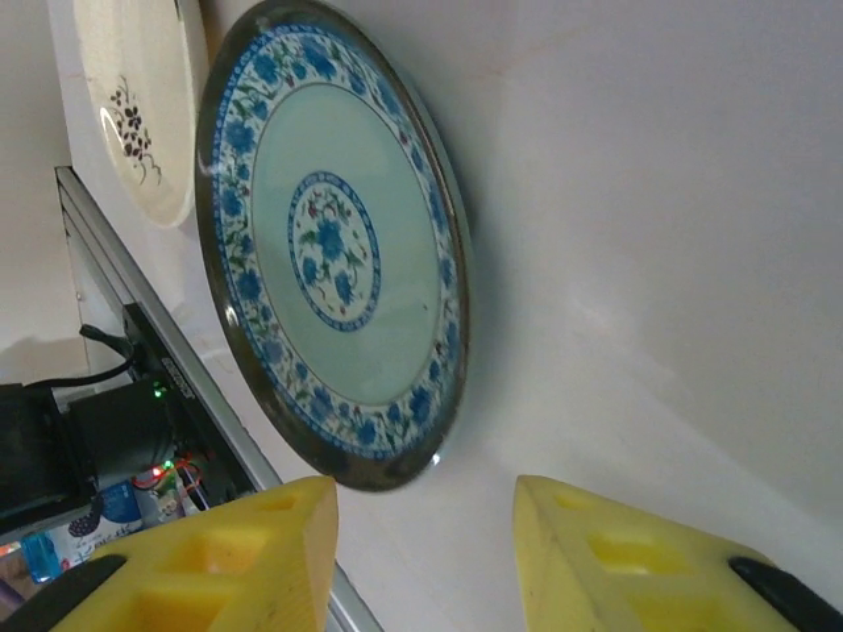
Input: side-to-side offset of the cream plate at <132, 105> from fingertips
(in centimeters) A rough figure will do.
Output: 16 cm left
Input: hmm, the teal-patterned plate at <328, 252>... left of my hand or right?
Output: Left
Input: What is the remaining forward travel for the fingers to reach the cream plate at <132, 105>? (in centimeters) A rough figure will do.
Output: 23 cm
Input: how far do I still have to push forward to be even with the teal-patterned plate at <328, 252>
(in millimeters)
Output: 94 mm
